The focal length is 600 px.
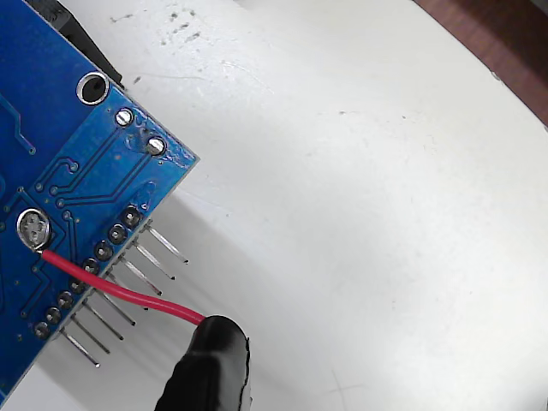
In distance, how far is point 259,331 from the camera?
0.507 ft

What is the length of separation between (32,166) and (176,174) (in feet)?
0.090

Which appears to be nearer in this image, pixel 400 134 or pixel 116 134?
pixel 116 134

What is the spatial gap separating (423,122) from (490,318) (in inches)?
2.37

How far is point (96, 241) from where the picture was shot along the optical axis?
0.333ft

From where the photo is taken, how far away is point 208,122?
0.511 feet

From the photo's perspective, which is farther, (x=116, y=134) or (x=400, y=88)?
(x=400, y=88)

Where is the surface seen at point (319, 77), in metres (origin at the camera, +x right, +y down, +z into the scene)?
(0.008, -0.036, 0.159)

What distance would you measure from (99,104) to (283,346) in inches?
3.32

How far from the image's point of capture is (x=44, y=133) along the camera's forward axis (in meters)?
0.099

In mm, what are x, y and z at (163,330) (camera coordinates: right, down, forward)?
(-34, 33, 152)

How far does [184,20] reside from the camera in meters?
0.156

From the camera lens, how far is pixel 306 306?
0.156 m

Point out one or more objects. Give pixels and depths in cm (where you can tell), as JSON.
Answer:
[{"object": "ring terminal", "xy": [32, 229]}, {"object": "board", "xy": [68, 154], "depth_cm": 10.0}, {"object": "red wire", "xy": [121, 291]}]

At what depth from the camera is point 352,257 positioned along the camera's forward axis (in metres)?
0.158

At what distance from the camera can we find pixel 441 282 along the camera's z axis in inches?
6.28

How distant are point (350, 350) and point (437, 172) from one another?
55mm

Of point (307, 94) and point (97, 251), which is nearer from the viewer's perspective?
point (97, 251)
